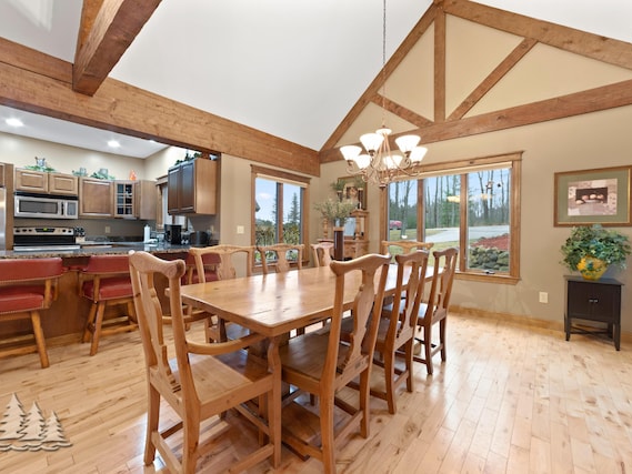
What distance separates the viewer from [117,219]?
242 inches

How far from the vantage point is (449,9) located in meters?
3.96

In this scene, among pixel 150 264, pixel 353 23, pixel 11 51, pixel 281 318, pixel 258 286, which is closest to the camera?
pixel 150 264

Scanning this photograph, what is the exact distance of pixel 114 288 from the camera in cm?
268

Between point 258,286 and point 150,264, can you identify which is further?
point 258,286

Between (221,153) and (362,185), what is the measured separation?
229cm

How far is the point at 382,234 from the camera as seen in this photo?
4.76m

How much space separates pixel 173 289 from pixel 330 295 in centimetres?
92

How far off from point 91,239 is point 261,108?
454 centimetres

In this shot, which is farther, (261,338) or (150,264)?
(261,338)

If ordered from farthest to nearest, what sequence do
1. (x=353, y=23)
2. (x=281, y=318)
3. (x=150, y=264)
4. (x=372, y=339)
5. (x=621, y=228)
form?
(x=353, y=23), (x=621, y=228), (x=372, y=339), (x=281, y=318), (x=150, y=264)

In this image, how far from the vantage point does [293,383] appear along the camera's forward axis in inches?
54.8

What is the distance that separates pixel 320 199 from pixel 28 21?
13.4 feet

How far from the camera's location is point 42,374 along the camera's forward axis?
2263 millimetres

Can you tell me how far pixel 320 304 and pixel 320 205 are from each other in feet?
12.2

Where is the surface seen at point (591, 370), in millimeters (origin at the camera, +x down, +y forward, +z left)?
(1114, 2399, -2301)

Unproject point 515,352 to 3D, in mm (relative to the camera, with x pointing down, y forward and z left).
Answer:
(1108, 2760, -1916)

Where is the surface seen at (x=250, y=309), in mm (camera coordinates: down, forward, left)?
(352, 1413, 318)

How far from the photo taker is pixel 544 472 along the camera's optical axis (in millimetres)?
1383

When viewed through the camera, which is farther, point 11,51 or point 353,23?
point 353,23

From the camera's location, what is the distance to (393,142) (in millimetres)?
4618

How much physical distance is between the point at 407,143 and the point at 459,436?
2134mm

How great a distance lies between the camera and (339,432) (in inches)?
57.2
